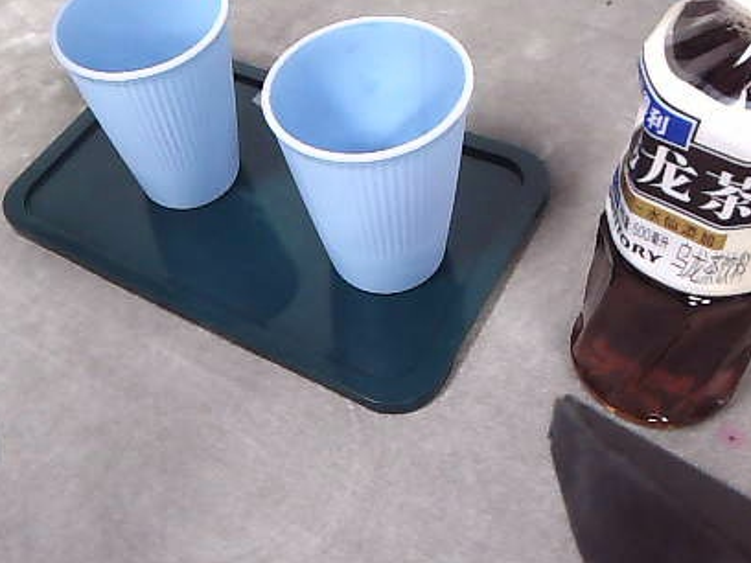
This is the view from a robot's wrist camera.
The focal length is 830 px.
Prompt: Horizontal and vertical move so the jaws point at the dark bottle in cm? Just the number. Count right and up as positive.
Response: 12, 1

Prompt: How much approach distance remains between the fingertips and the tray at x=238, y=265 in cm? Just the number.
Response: 28

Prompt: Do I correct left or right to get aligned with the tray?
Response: left

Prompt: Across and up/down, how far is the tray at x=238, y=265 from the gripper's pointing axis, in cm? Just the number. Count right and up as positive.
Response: -2, -10

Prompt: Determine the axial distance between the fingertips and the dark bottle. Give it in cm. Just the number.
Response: 11

